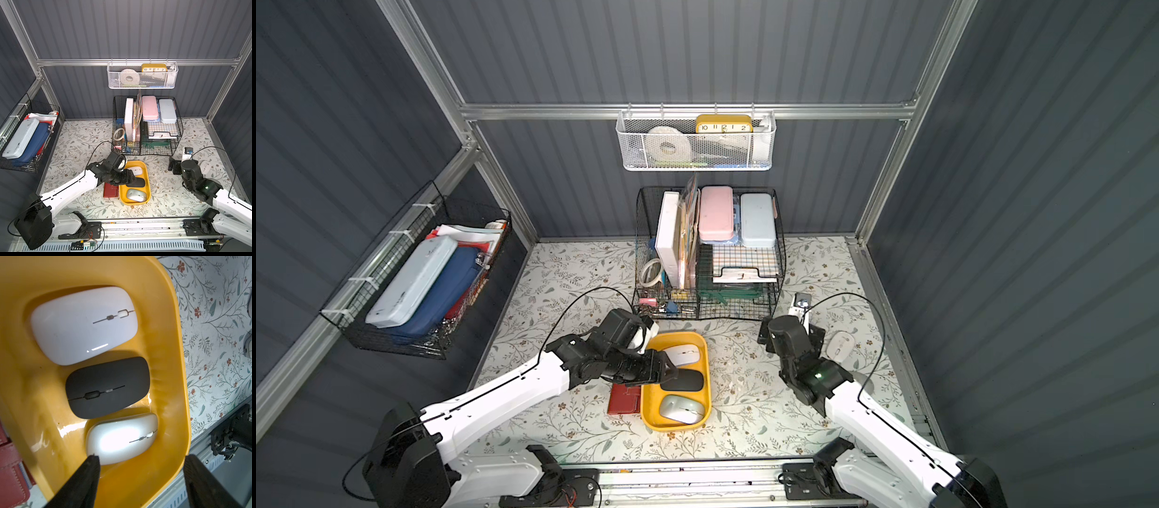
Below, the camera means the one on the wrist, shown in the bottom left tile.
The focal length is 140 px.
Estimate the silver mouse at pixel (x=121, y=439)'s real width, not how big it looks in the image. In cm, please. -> 5.6 centimeters
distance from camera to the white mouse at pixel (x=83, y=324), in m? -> 0.134 meters
